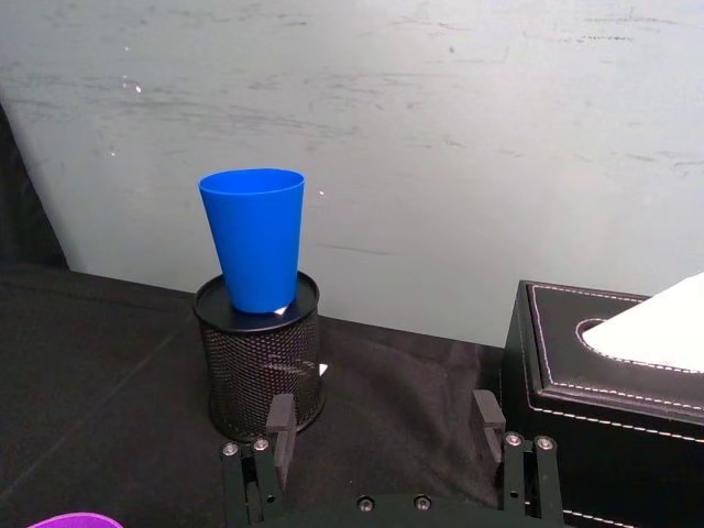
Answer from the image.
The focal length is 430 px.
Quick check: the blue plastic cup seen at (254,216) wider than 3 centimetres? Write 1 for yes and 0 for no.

1

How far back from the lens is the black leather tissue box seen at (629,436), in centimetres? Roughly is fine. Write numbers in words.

twenty-one centimetres

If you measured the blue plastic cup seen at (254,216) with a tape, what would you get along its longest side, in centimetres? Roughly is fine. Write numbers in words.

nine centimetres

